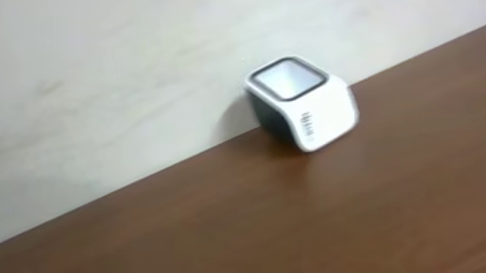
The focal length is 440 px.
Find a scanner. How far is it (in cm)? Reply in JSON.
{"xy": [300, 100], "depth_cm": 52.1}
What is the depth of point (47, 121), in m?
0.59
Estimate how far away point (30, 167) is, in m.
0.61
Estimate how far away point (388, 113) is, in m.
0.55
